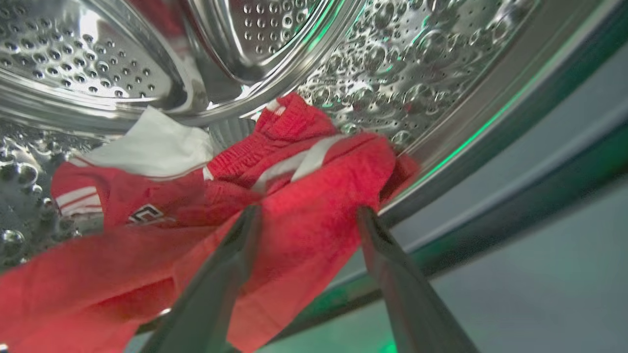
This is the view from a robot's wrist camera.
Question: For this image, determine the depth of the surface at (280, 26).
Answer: 0.289 m

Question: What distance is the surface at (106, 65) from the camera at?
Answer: 0.266 m

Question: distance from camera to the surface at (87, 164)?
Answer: 0.246 m

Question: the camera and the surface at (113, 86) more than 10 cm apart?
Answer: Yes

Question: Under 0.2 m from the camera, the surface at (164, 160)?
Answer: No

